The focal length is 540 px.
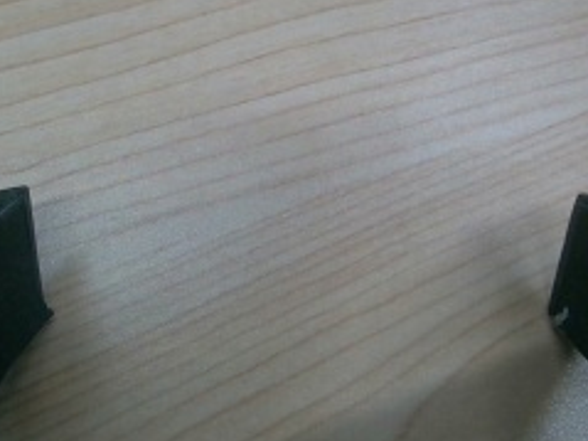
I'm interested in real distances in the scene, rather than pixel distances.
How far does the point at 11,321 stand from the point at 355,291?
0.195ft

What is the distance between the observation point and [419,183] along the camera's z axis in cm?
11.3

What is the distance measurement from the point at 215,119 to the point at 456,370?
69 mm

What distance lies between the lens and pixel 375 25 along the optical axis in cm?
12.8

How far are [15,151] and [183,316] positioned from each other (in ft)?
0.166

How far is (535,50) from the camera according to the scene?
129mm

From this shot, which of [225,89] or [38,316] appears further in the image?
[225,89]

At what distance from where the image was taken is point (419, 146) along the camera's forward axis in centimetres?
11.6

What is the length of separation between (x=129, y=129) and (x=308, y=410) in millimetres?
67

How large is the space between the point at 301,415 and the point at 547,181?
70 millimetres

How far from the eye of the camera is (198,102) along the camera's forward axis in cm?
11.6

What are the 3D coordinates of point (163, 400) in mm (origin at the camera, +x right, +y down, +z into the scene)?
(-23, 31, 93)

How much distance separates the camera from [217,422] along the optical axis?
0.302 ft

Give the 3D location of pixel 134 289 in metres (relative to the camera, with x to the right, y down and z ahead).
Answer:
(-0.030, 0.013, 0.099)

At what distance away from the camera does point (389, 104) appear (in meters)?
0.120

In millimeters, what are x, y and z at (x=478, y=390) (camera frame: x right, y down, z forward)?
(32, 30, 98)

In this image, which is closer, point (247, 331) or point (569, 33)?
point (247, 331)

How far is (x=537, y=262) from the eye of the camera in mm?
109

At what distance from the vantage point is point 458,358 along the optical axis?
100 mm

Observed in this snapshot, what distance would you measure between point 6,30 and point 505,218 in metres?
0.119
